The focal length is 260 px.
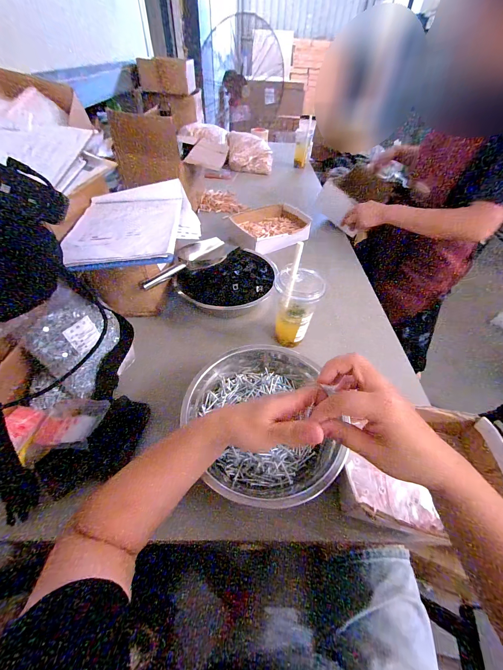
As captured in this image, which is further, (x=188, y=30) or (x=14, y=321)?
(x=188, y=30)

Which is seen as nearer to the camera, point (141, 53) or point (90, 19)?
point (90, 19)

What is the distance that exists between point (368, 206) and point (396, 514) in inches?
33.99

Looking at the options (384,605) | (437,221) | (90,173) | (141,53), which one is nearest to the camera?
(384,605)

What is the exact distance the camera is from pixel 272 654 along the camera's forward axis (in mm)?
391

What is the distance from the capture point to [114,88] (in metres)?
1.040

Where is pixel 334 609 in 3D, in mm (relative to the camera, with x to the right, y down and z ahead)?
(132, 439, 415)

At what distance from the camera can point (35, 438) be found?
384 mm

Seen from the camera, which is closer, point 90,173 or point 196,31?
point 90,173

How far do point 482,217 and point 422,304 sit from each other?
11.05 inches

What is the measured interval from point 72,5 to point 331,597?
186.2 centimetres

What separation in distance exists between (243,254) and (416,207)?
23.24 inches

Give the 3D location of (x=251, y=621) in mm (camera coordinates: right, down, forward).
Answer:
(0, 456, 412)

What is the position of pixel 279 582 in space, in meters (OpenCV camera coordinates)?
(0.048, 0.422, 0.441)

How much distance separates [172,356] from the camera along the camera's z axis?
0.526 metres

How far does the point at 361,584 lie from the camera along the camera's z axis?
16.66 inches

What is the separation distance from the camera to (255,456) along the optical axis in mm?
375

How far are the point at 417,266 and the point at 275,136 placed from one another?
67.88 inches

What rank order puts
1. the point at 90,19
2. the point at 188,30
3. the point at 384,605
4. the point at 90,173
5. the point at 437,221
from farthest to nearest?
the point at 188,30 > the point at 90,19 > the point at 437,221 > the point at 90,173 > the point at 384,605

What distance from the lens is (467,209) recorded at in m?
0.721

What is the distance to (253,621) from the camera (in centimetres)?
41.2

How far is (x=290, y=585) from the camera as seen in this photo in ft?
1.441

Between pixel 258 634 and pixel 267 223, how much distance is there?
95.9 centimetres
